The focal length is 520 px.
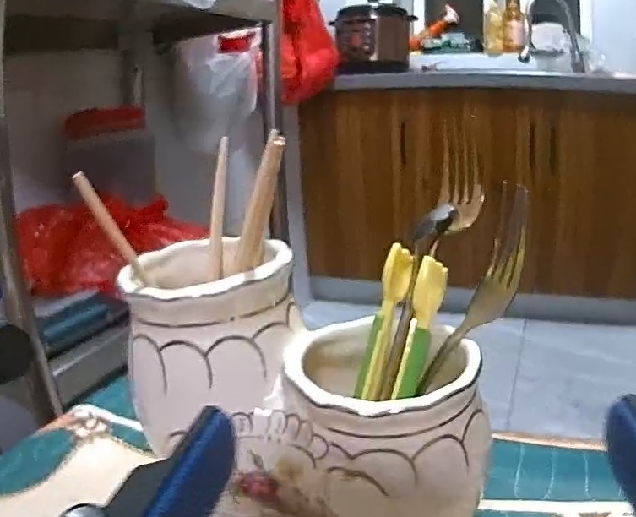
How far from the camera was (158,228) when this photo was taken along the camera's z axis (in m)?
0.737

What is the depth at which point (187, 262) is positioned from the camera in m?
0.269

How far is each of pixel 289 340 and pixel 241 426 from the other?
0.141ft

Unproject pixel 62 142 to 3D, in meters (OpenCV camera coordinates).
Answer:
(-0.493, -0.216, 0.890)

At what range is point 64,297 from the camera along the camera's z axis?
58.5cm

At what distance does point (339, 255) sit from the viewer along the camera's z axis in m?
1.825

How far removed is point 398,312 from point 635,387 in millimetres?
1225

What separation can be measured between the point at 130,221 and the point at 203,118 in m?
0.448

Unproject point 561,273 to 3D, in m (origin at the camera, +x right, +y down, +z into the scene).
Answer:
(0.756, 0.045, 1.501)

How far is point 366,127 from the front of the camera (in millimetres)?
1641

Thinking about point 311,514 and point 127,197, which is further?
point 127,197

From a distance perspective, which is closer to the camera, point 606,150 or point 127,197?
point 127,197

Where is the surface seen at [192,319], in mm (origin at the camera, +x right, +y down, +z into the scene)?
(-51, 24, 204)

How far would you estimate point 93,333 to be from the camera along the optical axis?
0.599 metres

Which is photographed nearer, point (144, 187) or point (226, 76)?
point (144, 187)

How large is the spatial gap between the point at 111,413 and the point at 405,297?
241 mm

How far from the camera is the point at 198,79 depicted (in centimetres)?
99.7

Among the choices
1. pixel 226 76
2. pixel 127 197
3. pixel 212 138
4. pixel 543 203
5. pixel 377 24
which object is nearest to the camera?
pixel 127 197

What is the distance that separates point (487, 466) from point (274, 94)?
2.602 ft

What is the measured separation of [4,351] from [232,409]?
0.318 feet

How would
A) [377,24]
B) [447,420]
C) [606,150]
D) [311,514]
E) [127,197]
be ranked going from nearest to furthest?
[447,420] < [311,514] < [127,197] < [606,150] < [377,24]

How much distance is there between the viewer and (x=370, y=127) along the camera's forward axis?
1.635 m

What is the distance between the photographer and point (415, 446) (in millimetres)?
180
